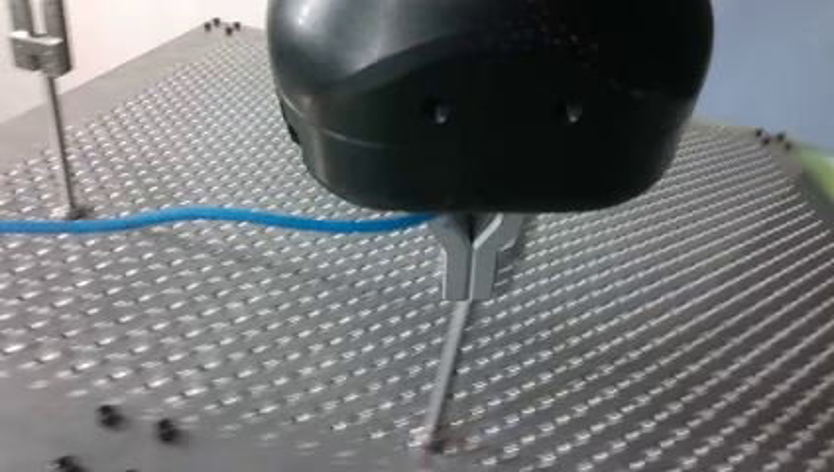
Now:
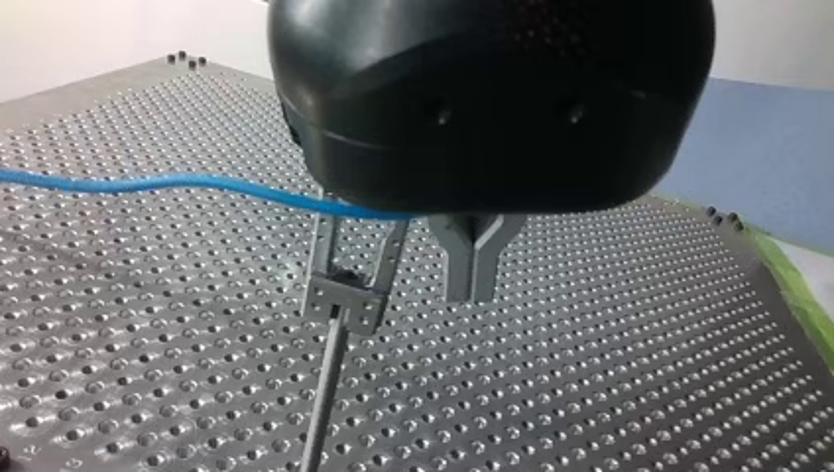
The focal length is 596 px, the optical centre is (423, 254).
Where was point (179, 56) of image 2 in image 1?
[214, 23]
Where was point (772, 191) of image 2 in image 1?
[813, 108]
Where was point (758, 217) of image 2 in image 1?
[800, 135]
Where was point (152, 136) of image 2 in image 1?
[213, 110]
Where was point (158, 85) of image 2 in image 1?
[203, 56]
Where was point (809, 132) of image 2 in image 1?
out of view
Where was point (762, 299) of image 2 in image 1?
[815, 220]
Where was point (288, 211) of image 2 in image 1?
hidden
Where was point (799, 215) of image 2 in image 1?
out of view
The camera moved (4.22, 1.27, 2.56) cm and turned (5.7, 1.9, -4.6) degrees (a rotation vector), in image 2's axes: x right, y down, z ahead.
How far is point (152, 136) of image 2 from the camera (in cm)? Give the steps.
Match in image 1: (213, 110)
Lens distortion: small
Without the rotation = (213, 110) rotated by (-5.7, -1.9, 4.6) degrees = (205, 153)
Parallax in x = 205 - 152 = 53 px
Pixels from centre = 205 - 423 = -218 px
Depth = (focal length · move right - pixels from centre · move ahead) / parallax = (596 · 4.22 - (-218) · 2.56) / 53 = (2515.12 - (-558.08)) / 53 = 3073.2 / 53 = 58.0 cm
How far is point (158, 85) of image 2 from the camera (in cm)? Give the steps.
Match in image 1: (203, 56)
Lens distortion: small
Without the rotation = (203, 56) rotated by (-5.7, -1.9, 4.6) degrees = (201, 101)
Parallax in x = 201 - 158 = 43 px
Pixels from centre = 201 - 423 = -222 px
Depth = (focal length · move right - pixels from centre · move ahead) / parallax = (596 · 4.22 - (-222) · 2.56) / 43 = (2515.12 - (-568.32)) / 43 = 3083.44 / 43 = 71.7 cm
